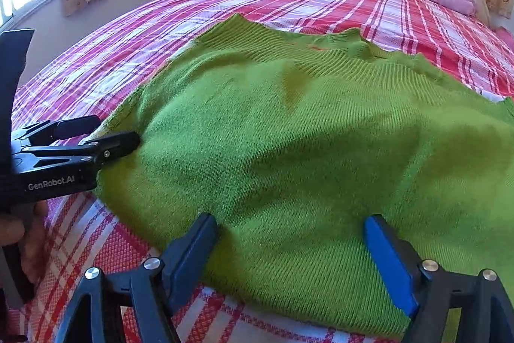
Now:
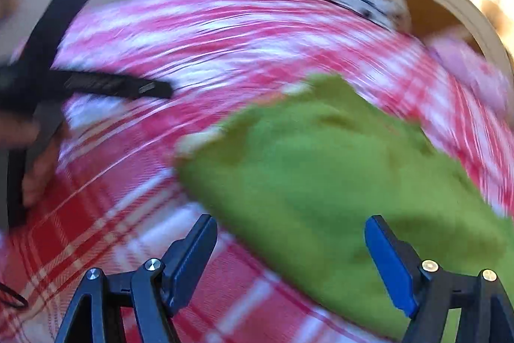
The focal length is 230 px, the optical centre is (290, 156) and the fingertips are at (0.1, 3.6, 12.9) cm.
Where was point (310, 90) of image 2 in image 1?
[197, 45]
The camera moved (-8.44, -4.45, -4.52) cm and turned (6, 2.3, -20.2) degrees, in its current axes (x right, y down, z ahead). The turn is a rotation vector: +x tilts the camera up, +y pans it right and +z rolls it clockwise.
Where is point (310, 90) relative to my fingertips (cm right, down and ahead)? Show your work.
In image 1: (197, 45)
Lens distortion: too large to triangulate
Depth by eye ≈ 26.0 cm
Right of the camera ≈ 2.4 cm
Down from the camera ≈ -7.6 cm
Offset = (right, down, depth) - fingertips = (2.4, -7.6, 26.0) - (0.1, 3.6, 12.9) = (2.3, -11.2, 13.1) cm
If I closed now, would that point be between the fingertips? no
